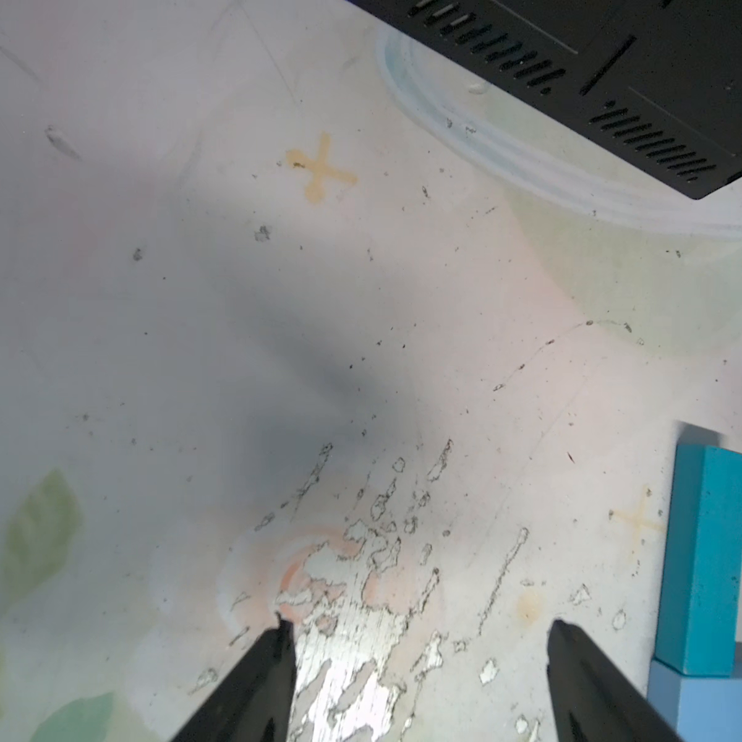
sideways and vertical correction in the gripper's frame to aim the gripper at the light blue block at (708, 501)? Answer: Right: 12.0 cm, down: 3.2 cm.
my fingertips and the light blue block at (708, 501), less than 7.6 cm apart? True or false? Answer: False.
